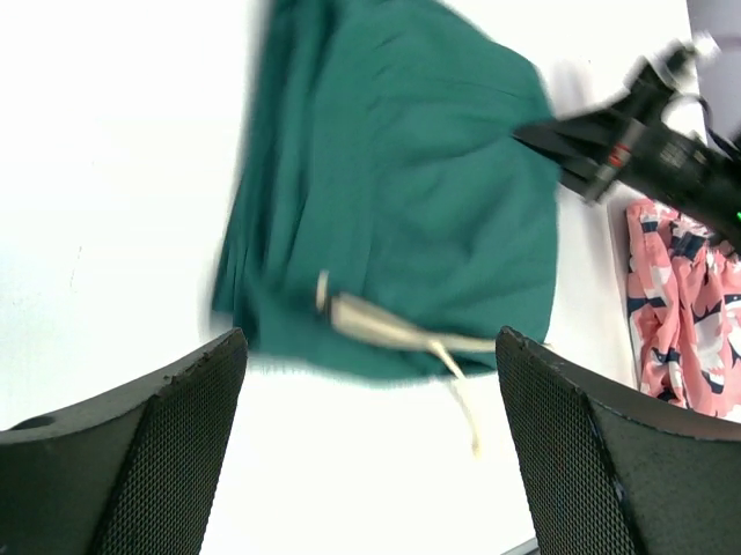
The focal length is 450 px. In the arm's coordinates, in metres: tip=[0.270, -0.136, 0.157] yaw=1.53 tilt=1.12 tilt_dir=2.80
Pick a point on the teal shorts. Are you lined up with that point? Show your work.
Teal shorts: pixel (405, 197)
Where the gripper would land, going straight down: (243, 342)
Gap right in the image ≈ 0.108 m
Gap up in the image ≈ 0.103 m
Image right, in the arm's axes = (cos(yaw), sin(yaw)) = (cos(1.53), sin(1.53)) = (0.041, 0.999)
Image up, in the arm's axes = (-sin(yaw), cos(yaw)) = (-0.999, 0.041)
Move = gap right × image right + gap up × image up = 0.108 × (0.041, 0.999) + 0.103 × (-0.999, 0.041) = (-0.098, 0.112) m
Target = tip + move = (0.270, -0.136) + (-0.098, 0.112) = (0.172, -0.024) m
Length of the move = √((-0.098)² + 0.112²) = 0.149 m
Lined up (within 0.02 m)? 0.149 ≥ 0.02, so no
